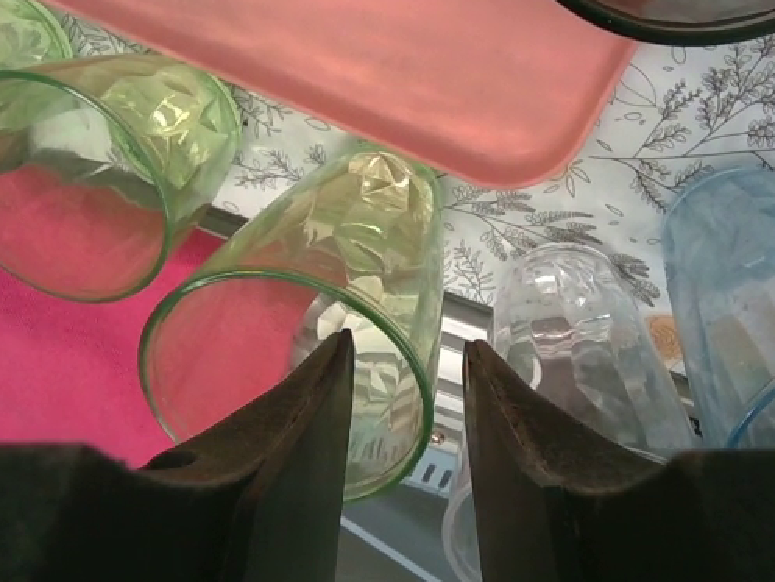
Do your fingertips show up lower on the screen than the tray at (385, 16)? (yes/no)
Yes
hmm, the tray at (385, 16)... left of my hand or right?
Left
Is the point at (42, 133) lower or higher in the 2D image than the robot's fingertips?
Higher
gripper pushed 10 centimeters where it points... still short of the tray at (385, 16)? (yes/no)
Yes
